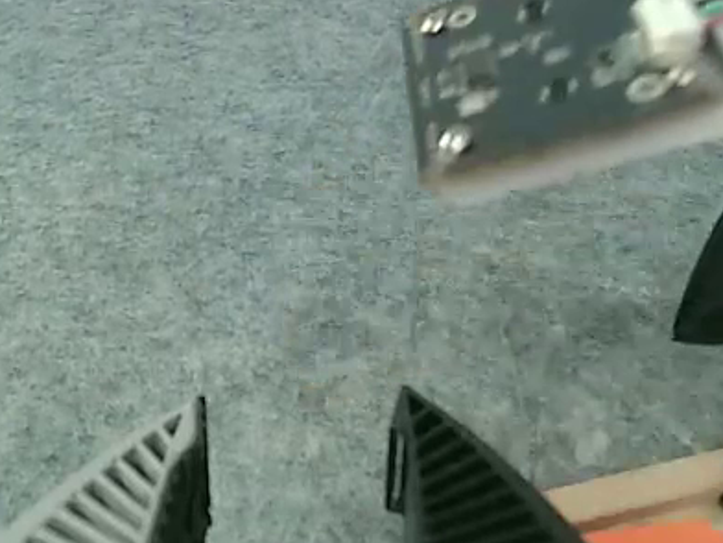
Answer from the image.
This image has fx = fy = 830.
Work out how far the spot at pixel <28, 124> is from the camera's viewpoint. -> 28.2 centimetres
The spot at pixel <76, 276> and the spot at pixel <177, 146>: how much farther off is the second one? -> 4.5 centimetres
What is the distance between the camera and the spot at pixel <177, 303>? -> 23.2 centimetres
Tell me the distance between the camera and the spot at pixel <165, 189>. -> 26.6 centimetres
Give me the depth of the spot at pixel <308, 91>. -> 31.1 centimetres
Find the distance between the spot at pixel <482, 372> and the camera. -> 22.2 centimetres
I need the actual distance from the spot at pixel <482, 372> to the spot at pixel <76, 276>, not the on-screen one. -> 11.8 centimetres
